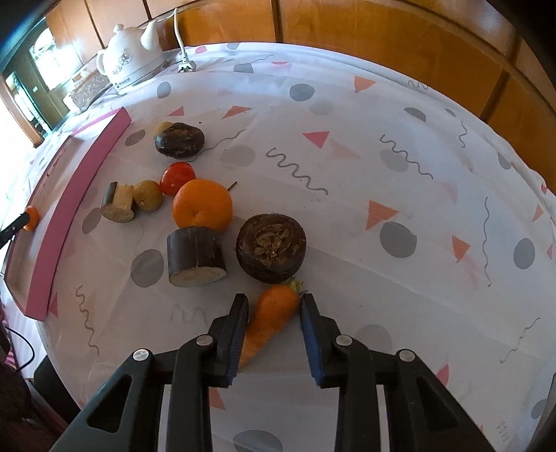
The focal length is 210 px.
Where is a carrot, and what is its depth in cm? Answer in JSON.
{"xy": [275, 313], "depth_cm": 11.0}
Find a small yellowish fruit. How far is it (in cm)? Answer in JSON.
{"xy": [148, 195], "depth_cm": 14.6}
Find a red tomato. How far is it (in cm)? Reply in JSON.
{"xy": [178, 178], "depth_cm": 14.9}
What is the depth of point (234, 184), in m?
0.17
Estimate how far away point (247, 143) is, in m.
0.18
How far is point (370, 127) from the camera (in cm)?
18.7
